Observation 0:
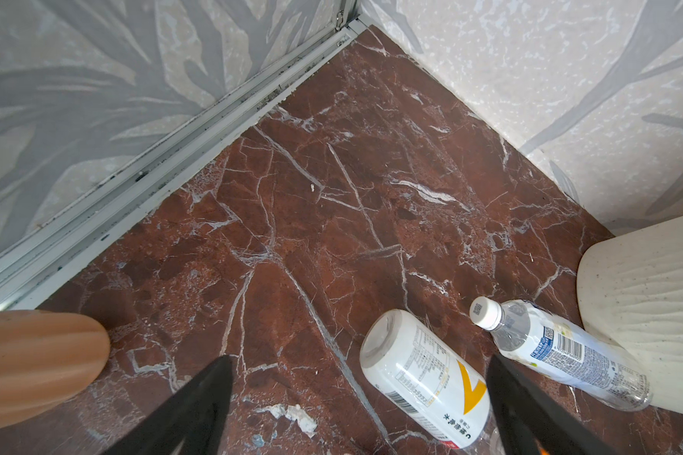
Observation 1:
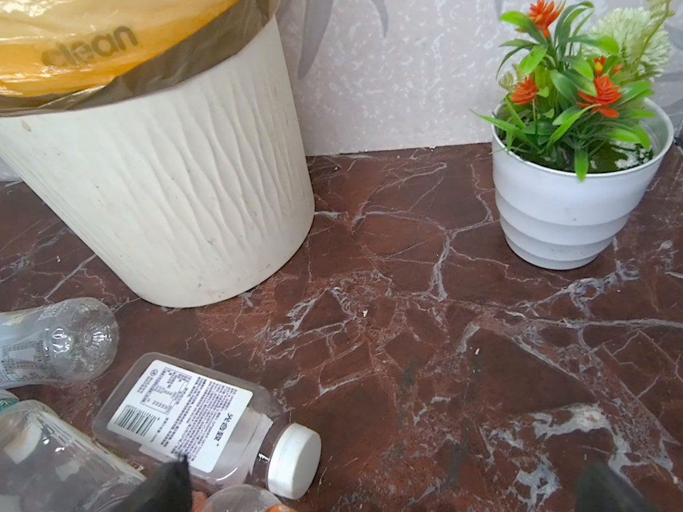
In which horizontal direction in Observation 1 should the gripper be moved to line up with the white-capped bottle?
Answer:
left
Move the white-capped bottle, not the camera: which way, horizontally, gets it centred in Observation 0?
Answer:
left
